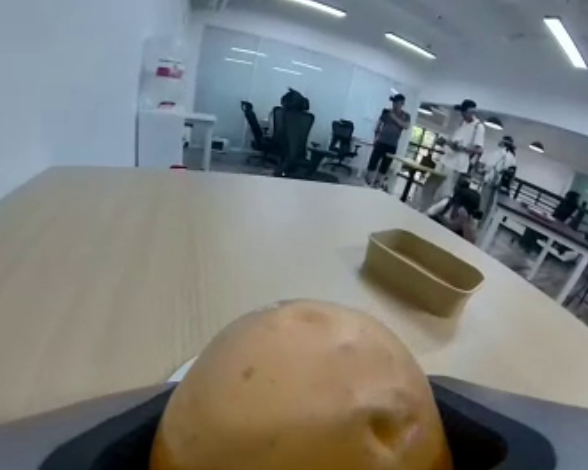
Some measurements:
### Depth reading at pixel <208, 323> (inches)?
9.0 inches

### Find the depth of pixel <464, 171>. (Unit: inches)
115.0 inches

### How far is pixel <130, 298> from me, looking through this camera (inches)?
9.1 inches

### I need to know: is pixel <141, 80> nearer the camera than pixel <173, 293> is? Reply YES or NO.
NO

### How far does the camera sit from pixel <510, 64> (inches)?
140.2 inches

### I want to know how far pixel <61, 227> is from the camera. (Unit: inches)
12.4 inches

